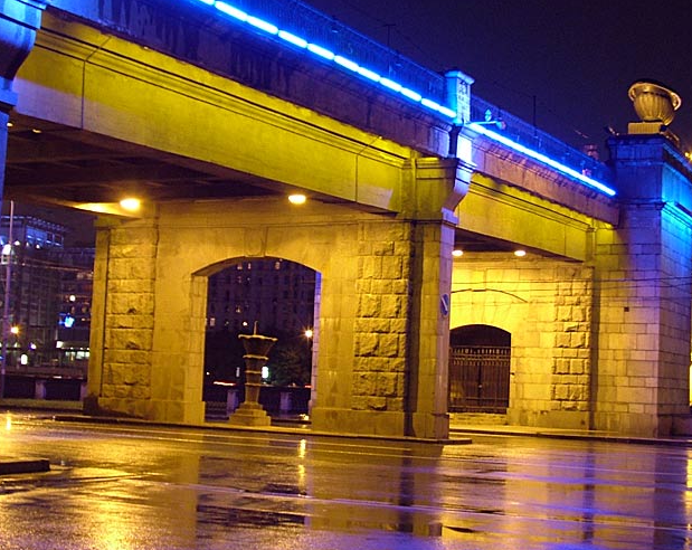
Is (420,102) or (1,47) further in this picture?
(420,102)

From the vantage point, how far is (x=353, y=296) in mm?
30061

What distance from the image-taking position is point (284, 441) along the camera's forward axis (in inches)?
1040

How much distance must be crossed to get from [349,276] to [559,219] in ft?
30.9

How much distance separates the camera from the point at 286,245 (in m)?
31.5

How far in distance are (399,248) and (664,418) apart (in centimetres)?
1480

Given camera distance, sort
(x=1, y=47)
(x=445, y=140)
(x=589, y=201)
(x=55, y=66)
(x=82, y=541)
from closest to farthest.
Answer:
(x=82, y=541), (x=1, y=47), (x=55, y=66), (x=445, y=140), (x=589, y=201)

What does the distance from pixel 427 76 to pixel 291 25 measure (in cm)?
564

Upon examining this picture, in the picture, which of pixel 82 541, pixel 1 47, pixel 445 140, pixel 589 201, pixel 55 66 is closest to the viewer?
pixel 82 541

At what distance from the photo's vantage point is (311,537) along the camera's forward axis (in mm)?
9897

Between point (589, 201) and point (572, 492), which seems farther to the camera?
point (589, 201)

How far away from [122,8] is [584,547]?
37.9ft

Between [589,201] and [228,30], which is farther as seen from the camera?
[589,201]

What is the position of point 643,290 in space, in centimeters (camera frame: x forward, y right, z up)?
(3878, 923, -47)

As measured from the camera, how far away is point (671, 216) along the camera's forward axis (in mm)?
40191

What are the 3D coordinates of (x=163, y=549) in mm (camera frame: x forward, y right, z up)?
(8857, -1283, -1934)

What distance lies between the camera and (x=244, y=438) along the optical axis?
2638cm

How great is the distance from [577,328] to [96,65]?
23.7 meters

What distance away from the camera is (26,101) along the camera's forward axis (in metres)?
18.0

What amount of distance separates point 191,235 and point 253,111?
30.6 feet

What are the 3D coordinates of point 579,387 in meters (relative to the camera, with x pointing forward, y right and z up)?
(39.69, 7.42, -3.57)

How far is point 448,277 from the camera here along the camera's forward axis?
29005 mm

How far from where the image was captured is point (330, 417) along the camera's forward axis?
29662mm
